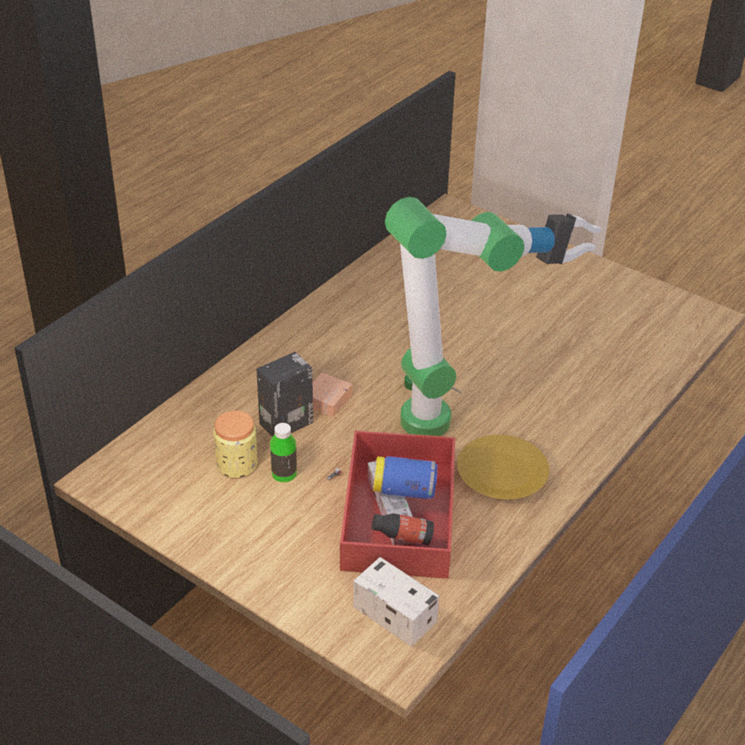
1. Can you tell how far the spot at <460, 242> is from the camera? Report lengths in feet.
It's roughly 7.5 feet from the lens.
2. Can you tell how far the plate near <503, 466> is from the camera? Report lengths in feet.
It's roughly 8.2 feet from the lens.
3. Can you tell how far the bottle near <283, 454> is from the camera? Report lengths in feet.
It's roughly 7.9 feet from the lens.
4. Can you tell how far the spot at <89, 112> is from the camera? Report lengths in feet.
It's roughly 10.5 feet from the lens.
5. Can you tell how far the box near <330, 394> is from the camera? Report lengths in feet.
It's roughly 8.6 feet from the lens.
6. Can you tell how far the spot at <583, 255> is from the camera? Report lengths in feet.
It's roughly 10.1 feet from the lens.
7. Estimate the camera's range to the spot at <77, 63>. Report lengths in feet.
Maybe 10.2 feet.
8. How much distance separates the camera from the spot at <412, 406>? Report lengths in feet.
8.4 feet.
